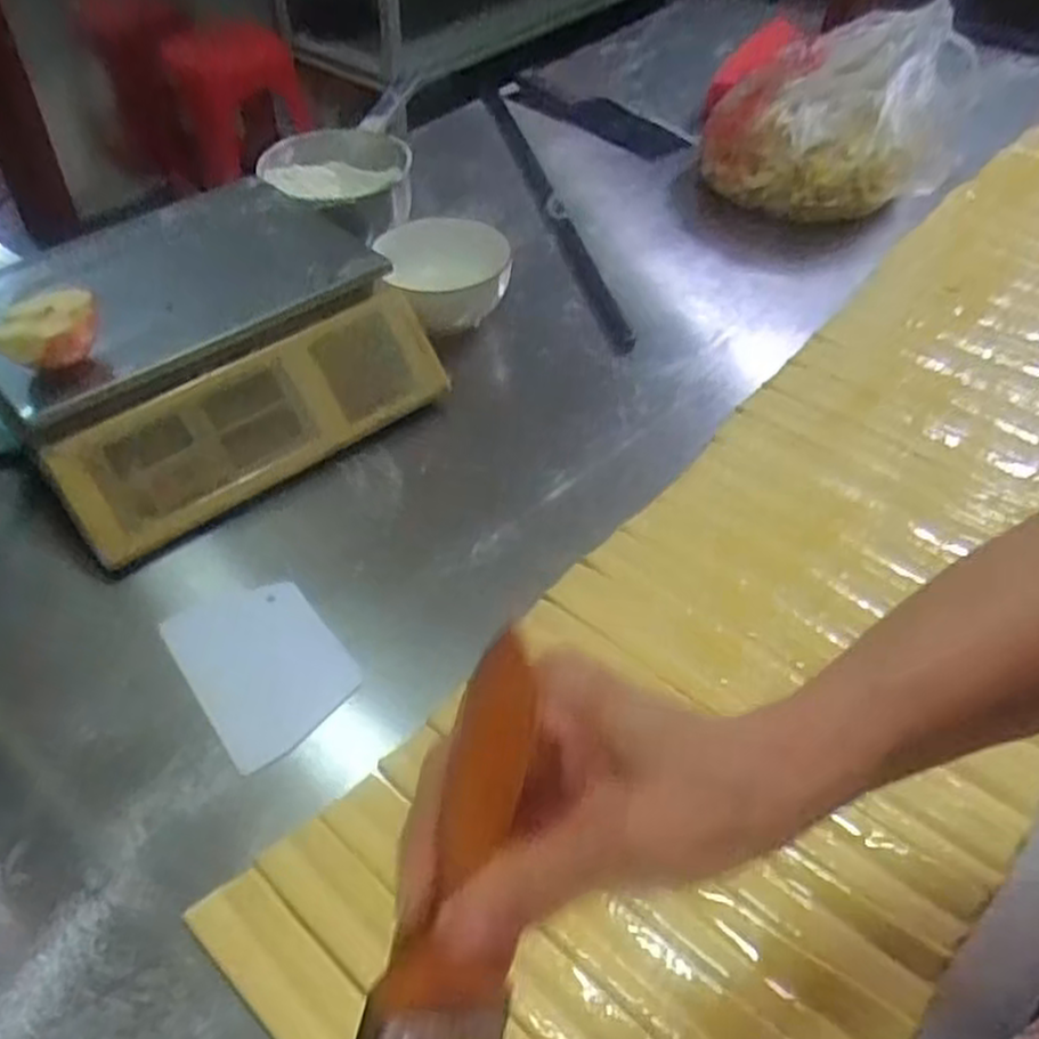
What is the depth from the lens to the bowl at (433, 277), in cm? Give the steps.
Edges: (372, 247), (510, 247)
Actual size across the view ≈ 13.0 cm
Apparent size = 510 − 372 = 138 px
Focal length ≈ 900 px
Depth = focal length × actual size / apparent size = 900 × 13.0 / 138 = 84.8 cm
